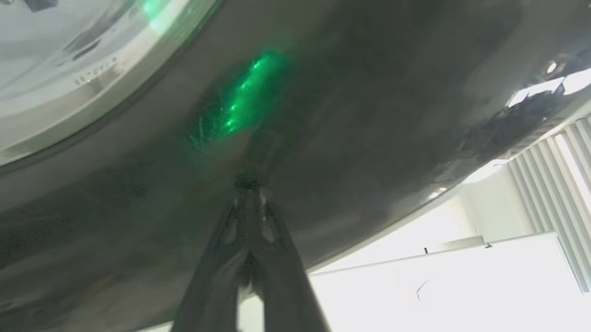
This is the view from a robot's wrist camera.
1. dist the point at column 453, row 305 to the point at column 399, row 312?
a) 0.1 meters
b) 0.2 meters
b
2. camera to the point at column 453, row 305 distance pls
a) 1.3 meters
b) 0.7 meters
a
3. Looking at this photo, what's the depth of the point at column 456, row 311?
a) 0.9 meters
b) 1.3 meters
c) 1.9 meters
b
4. Estimate the true distance between the point at column 388, row 275 and the point at column 456, row 311.
a) 0.3 meters
b) 0.5 meters
a
5. Is the separation between the point at column 399, row 312 and the camera under 0.5 meters?
a) Yes
b) No
b
6. What's the camera depth reading for the point at column 388, row 275?
a) 0.2 meters
b) 0.7 meters
c) 1.3 meters
d) 0.3 meters
c
